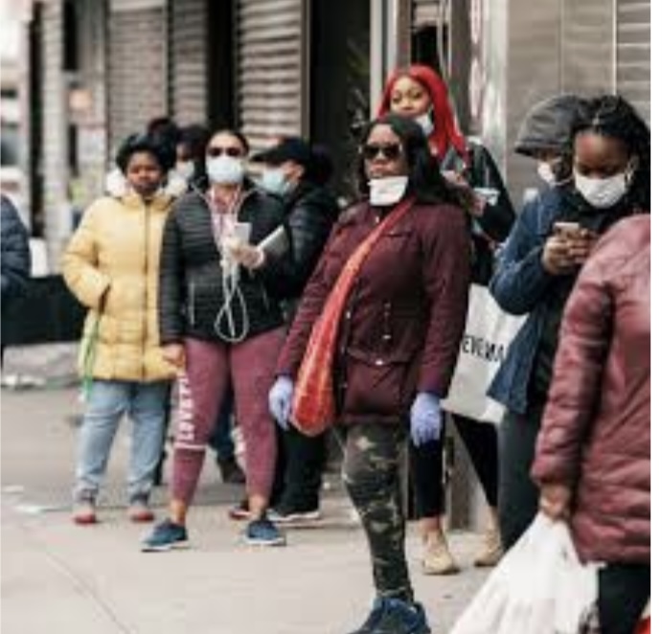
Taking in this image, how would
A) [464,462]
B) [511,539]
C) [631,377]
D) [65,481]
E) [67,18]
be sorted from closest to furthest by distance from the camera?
[631,377], [511,539], [464,462], [65,481], [67,18]

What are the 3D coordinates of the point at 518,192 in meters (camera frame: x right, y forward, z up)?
(0.75, 14.83, 0.50)

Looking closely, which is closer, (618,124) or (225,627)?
(618,124)

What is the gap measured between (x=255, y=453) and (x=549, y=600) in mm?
6598

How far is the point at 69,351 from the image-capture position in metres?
26.6

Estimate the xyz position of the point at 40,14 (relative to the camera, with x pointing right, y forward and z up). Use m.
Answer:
(-3.14, 40.18, 3.27)

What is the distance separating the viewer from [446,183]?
12.5 metres

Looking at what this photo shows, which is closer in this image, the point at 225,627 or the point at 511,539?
the point at 511,539

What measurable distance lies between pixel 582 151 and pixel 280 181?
22.2ft

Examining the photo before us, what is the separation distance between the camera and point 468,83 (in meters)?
15.6

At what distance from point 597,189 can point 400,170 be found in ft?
7.35

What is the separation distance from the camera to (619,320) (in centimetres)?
848

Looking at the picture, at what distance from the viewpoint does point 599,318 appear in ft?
27.9

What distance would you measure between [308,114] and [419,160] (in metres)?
9.53

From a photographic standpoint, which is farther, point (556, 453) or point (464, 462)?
point (464, 462)

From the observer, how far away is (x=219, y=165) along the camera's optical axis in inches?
591

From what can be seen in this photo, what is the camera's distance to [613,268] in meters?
8.50

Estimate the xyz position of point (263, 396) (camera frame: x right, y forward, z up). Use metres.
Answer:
(-0.27, 15.25, -0.32)

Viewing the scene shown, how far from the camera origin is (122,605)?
44.7 feet

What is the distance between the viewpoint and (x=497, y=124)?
14.9m

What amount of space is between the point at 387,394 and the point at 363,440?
179 millimetres

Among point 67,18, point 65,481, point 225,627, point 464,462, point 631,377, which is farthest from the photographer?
point 67,18

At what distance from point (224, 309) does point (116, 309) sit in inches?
52.5
